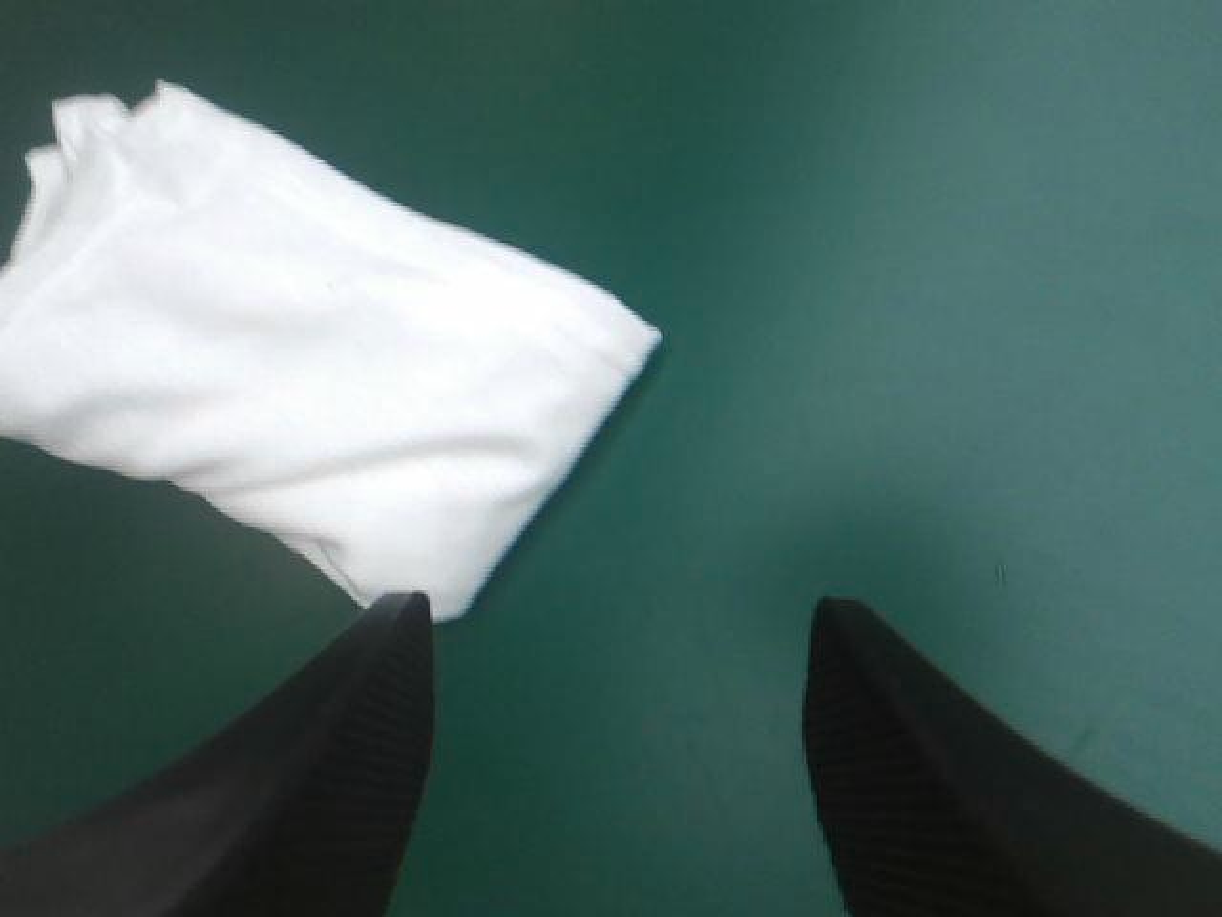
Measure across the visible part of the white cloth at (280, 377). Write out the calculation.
True size: about 12.5 cm
Opposite edges: (219, 507), (370, 191)
Size in the image = sqrt((370 - 219)^2 + (507 - 191)^2) = 350 px
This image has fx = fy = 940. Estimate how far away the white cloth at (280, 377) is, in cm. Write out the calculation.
Distance from the camera = focal length * true size / size in the image = 940 * 12.5 / 350 = 33.6 cm
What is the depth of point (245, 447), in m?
0.327
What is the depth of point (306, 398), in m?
0.325
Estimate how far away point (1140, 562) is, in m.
0.275
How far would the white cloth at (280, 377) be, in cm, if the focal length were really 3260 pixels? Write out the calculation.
Distance from the camera = focal length * true size / size in the image = 3260 * 12.5 / 350 = 116.4 cm
